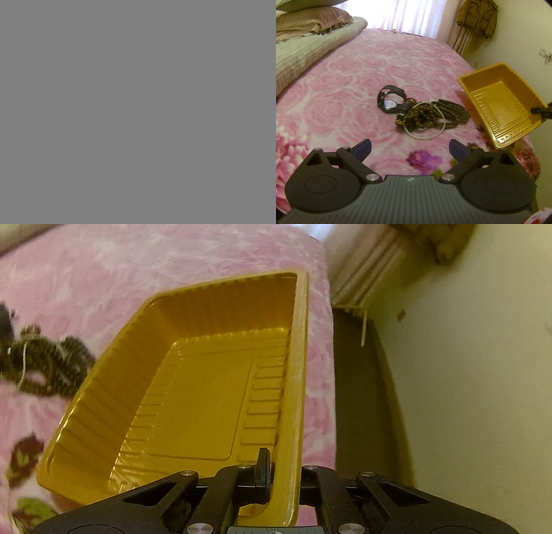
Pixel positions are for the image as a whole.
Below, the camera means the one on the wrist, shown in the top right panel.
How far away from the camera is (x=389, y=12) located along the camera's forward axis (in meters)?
1.366

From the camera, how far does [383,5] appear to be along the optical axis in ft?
4.215

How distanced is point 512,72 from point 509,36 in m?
1.430

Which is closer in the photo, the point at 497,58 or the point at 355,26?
the point at 355,26

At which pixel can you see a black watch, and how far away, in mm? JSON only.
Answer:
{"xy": [389, 101], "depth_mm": 290}

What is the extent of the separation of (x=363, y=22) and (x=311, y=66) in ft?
2.812

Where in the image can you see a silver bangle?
[424, 120]

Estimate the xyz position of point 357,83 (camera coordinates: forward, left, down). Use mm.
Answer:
(319, 144, -68)

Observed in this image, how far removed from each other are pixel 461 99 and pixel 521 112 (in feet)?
0.658

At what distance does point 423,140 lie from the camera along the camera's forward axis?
23.2 cm

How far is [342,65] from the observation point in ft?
1.254

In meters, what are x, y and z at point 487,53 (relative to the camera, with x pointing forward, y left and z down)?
(1.532, -1.132, -0.820)

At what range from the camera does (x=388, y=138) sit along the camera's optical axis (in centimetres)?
21.8

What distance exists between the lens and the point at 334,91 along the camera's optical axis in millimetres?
272

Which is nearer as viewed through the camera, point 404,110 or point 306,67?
point 404,110

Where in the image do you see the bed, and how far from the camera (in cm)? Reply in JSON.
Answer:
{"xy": [353, 72], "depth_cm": 36.0}

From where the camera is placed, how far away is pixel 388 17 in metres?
1.420

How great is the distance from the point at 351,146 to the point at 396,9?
1825mm

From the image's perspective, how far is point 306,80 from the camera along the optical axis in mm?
275

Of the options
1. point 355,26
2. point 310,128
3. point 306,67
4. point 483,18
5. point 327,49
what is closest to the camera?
point 310,128
